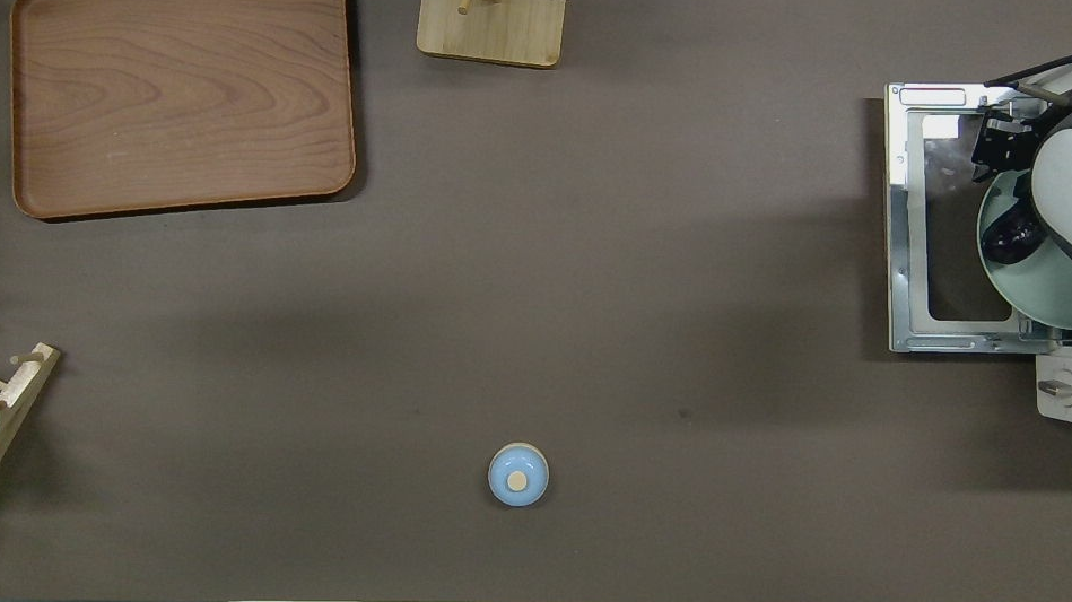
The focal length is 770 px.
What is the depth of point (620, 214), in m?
0.856
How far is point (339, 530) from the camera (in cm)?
82.3
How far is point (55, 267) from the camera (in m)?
0.847
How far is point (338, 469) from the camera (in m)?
0.837
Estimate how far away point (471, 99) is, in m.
0.870
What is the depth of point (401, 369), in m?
0.842
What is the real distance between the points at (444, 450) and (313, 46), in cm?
47.0
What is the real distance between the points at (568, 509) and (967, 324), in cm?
46.8
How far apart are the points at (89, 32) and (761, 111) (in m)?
0.767
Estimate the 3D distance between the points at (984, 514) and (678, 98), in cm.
56.1
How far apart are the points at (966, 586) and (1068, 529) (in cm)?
12.9
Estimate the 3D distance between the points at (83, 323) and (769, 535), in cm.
78.0
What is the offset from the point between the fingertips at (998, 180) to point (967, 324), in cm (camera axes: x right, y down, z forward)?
-0.5, 14.9, 4.7
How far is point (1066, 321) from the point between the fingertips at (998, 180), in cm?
15.9
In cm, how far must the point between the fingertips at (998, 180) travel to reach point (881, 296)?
16.5
